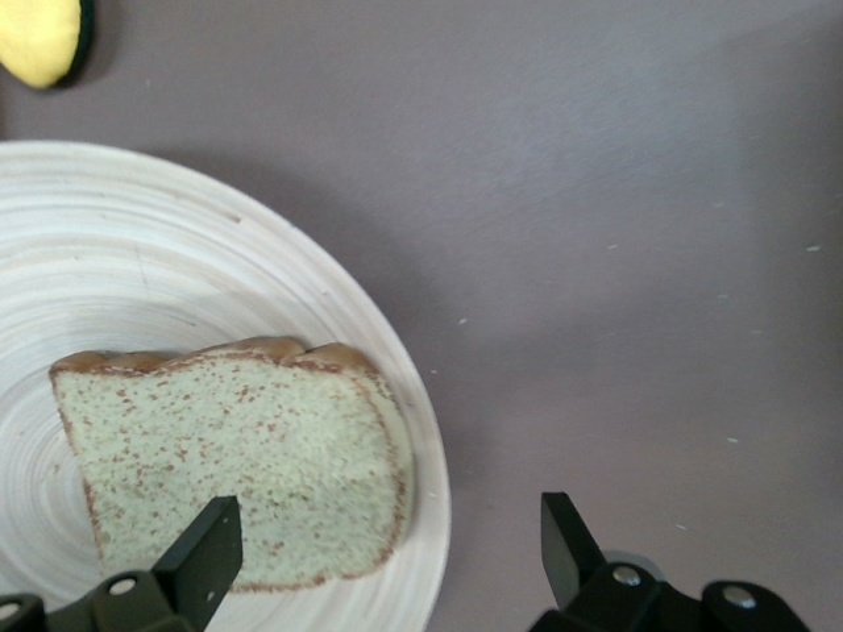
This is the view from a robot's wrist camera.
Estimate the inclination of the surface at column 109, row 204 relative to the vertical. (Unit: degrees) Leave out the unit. 66
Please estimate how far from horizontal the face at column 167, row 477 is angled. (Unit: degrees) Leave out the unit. 5
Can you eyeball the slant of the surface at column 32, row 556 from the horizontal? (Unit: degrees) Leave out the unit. 1
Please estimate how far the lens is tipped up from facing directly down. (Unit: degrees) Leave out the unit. 9
